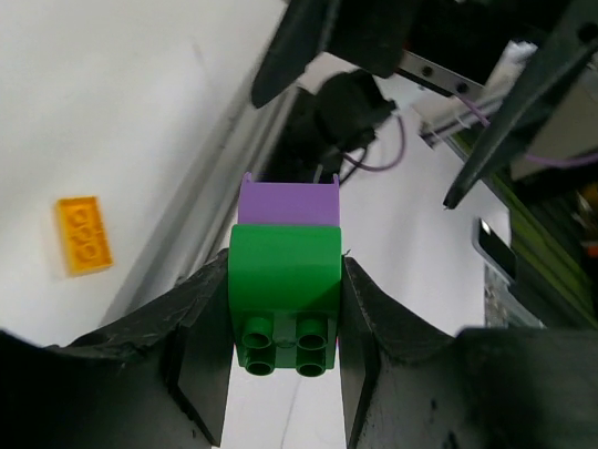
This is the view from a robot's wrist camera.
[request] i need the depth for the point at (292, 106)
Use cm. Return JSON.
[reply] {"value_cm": 61.7}
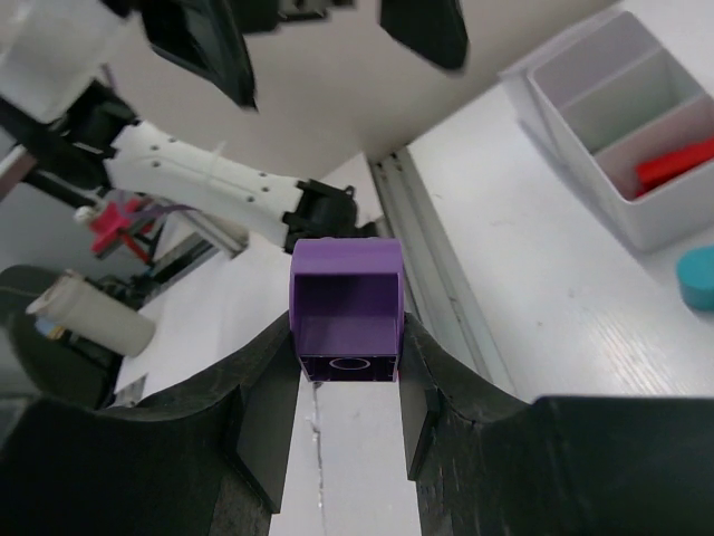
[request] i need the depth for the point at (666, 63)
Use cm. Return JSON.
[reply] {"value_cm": 35.9}
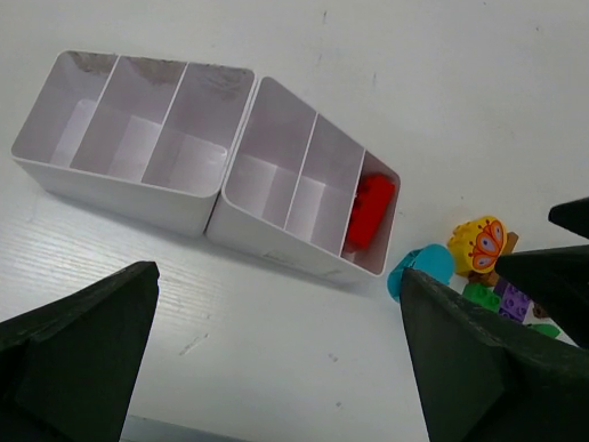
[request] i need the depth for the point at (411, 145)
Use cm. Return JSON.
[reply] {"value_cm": 48.1}
